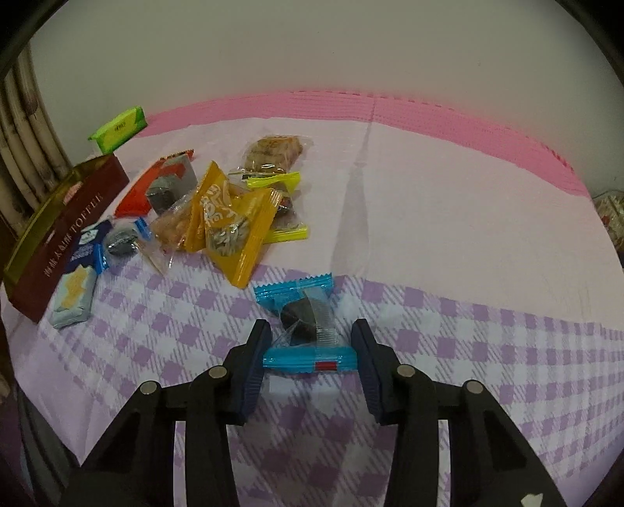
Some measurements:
What's the depth of the spot at (169, 115) in this frame?
=> 40.2 centimetres
What distance is the spot at (225, 386) from the camera at?
=> 7.2 centimetres
Give me the direct distance from the spot at (202, 106) to the spot at (458, 158).
=> 48.9 centimetres
Which is nearer to us in this shot, the spot at (458, 158) or the spot at (217, 140)?
=> the spot at (458, 158)
In this picture, how far from the camera is the spot at (202, 106)?
=> 39.3 centimetres
I want to know how far the spot at (428, 176) is from the camera.
=> 20.6 centimetres
Could you work out the distance between the spot at (217, 140) and the spot at (428, 176)?
=> 26.1 centimetres
